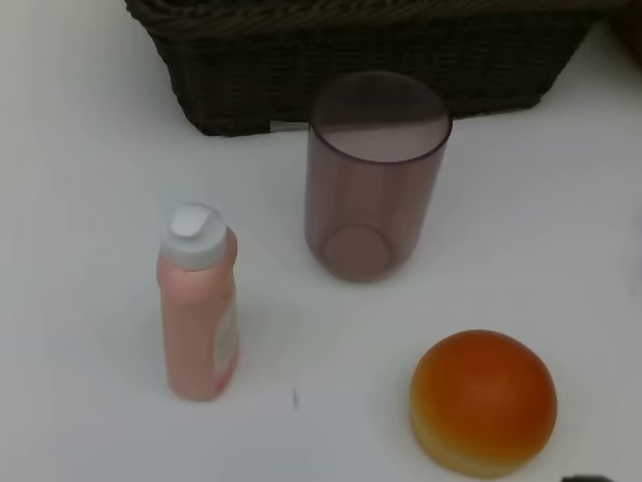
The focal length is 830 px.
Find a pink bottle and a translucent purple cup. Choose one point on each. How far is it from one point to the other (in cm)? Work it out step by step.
Pink bottle: at (198, 249), depth ≈ 33.1 cm
Translucent purple cup: at (380, 128), depth ≈ 41.6 cm
Gap in the image plane ≈ 10.8 cm
Depth gap = 41.6 − 33.1 = 8.5 cm
Distance = √(gap in the image plane² + depth gap²) = √(10.8² + 8.5²) = 13.7 cm
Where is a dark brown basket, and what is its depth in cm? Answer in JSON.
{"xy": [250, 43], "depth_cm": 46.3}
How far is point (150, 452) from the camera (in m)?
0.401
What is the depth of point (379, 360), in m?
0.435
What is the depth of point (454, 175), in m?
0.519
